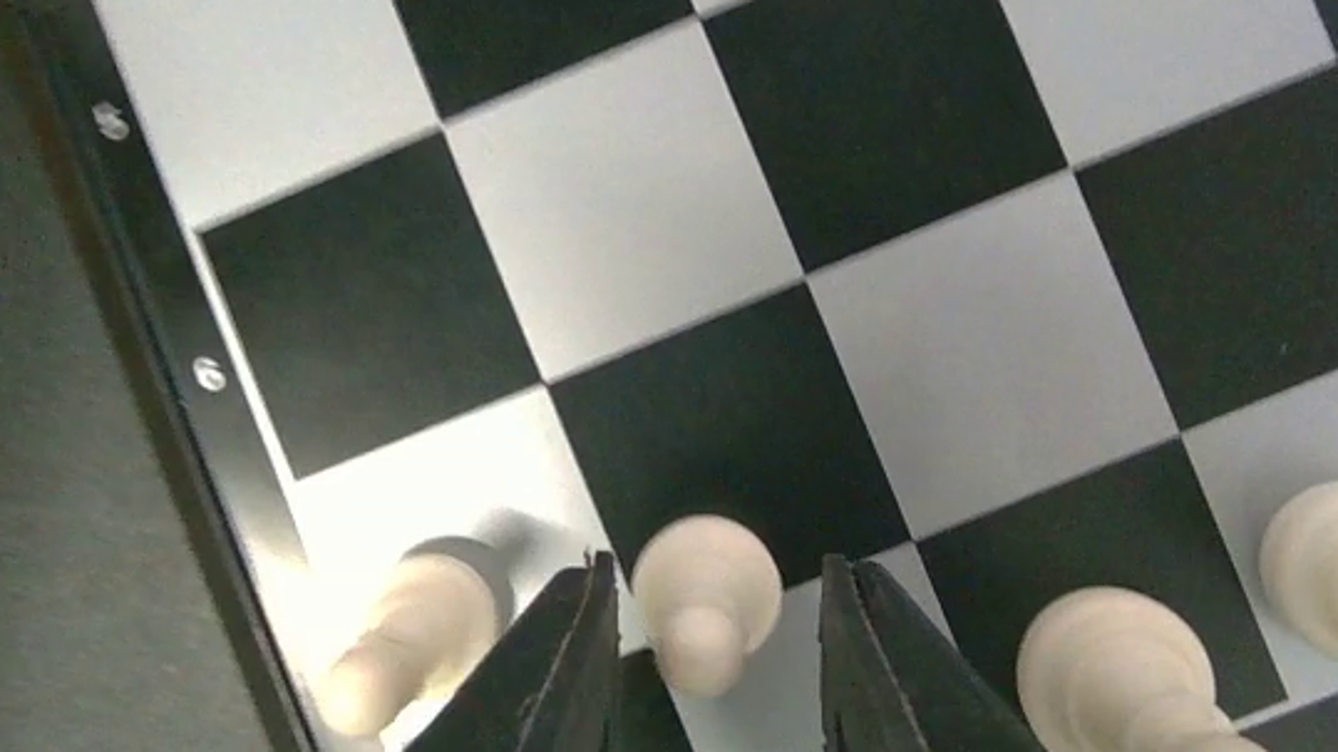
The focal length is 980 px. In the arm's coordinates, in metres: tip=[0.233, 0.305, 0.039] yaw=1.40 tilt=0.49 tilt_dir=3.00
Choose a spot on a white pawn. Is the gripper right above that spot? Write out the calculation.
White pawn: at (706, 584)
Going straight down, the gripper lands at: (720, 616)
Error right in the picture ≈ -0.002 m
Error up in the picture ≈ 0.002 m
Picture right, in the arm's axes = (cos(yaw), sin(yaw)) = (cos(1.40), sin(1.40)) = (0.170, 0.985)
Picture up, in the arm's axes = (-sin(yaw), cos(yaw)) = (-0.985, 0.170)
Move = error right · picture right + error up · picture up = -0.002 · (0.170, 0.985) + 0.002 · (-0.985, 0.170) = (-0.002, -0.002) m
Goal = tip + move = (0.233, 0.305) + (-0.002, -0.002) = (0.231, 0.303) m
Distance to move = √((-0.002)² + (-0.002)²) = 0.003 m
Lined up (within 0.02 m)? 0.003 < 0.02, so yes
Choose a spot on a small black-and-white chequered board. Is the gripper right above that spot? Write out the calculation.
Small black-and-white chequered board: at (904, 120)
Going straight down, the gripper lands at: (720, 616)
Error right in the picture ≈ 0.021 m
Error up in the picture ≈ 0.051 m
Picture right, in the arm's axes = (cos(yaw), sin(yaw)) = (cos(1.40), sin(1.40)) = (0.170, 0.985)
Picture up, in the arm's axes = (-sin(yaw), cos(yaw)) = (-0.985, 0.170)
Move = error right · picture right + error up · picture up = 0.021 · (0.170, 0.985) + 0.051 · (-0.985, 0.170) = (-0.047, 0.029) m
Goal = tip + move = (0.233, 0.305) + (-0.047, 0.029) = (0.186, 0.334) m
Distance to move = √((-0.047)² + 0.029²) = 0.055 m
Lined up (within 0.02 m)? 0.055 ≥ 0.02, so no
